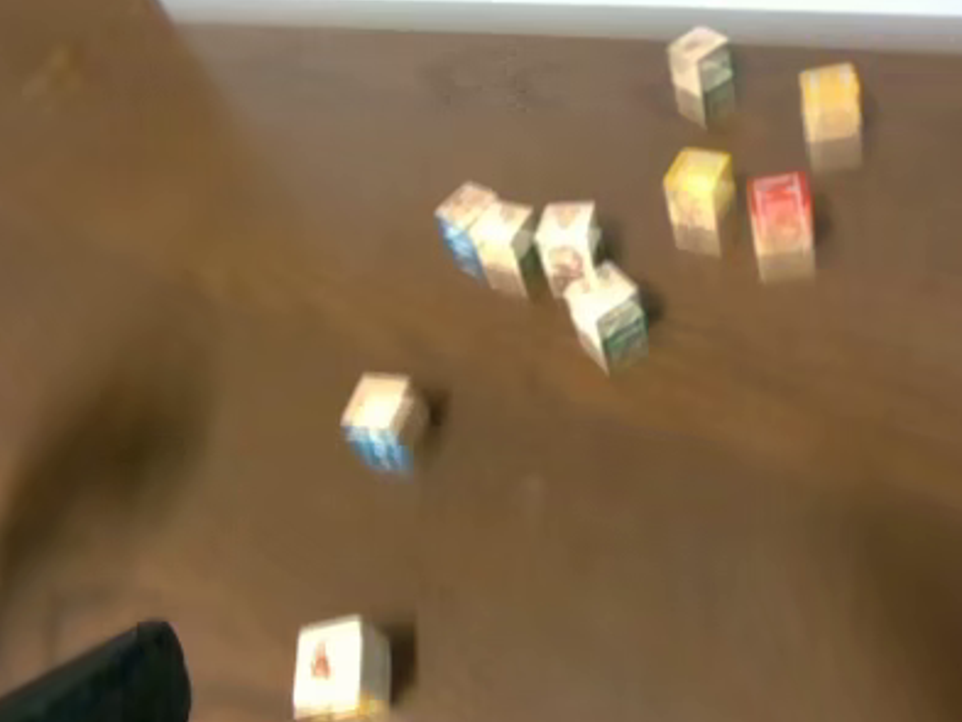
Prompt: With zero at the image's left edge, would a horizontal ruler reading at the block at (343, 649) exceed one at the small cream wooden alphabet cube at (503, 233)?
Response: no

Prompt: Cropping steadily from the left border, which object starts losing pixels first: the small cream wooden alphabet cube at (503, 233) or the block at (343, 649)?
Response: the block

